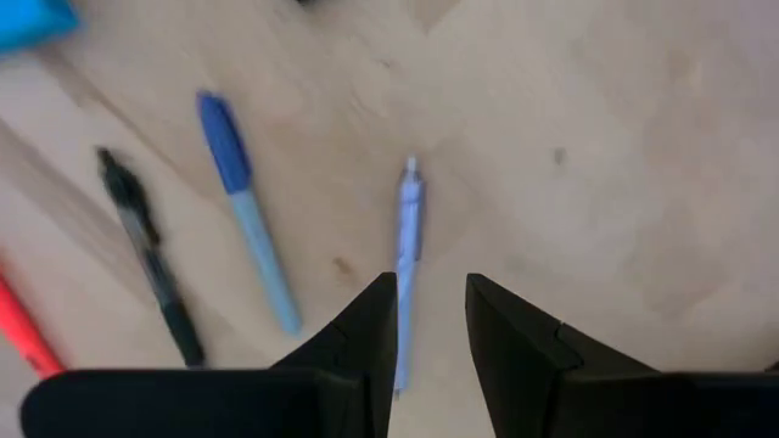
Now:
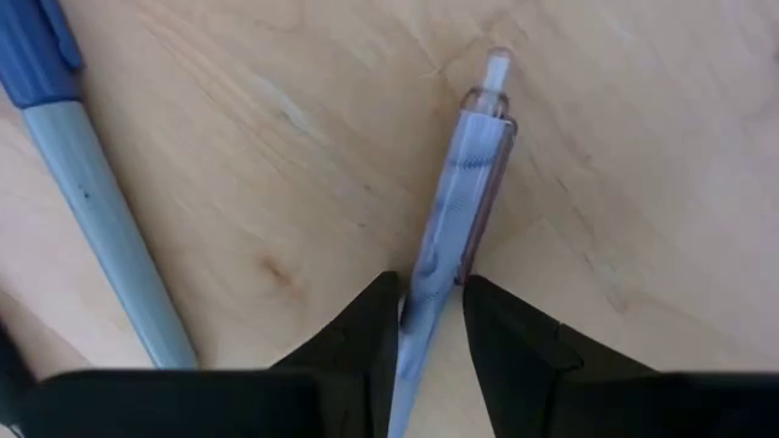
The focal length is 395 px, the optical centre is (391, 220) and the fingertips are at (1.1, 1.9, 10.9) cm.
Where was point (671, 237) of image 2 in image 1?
[534, 227]
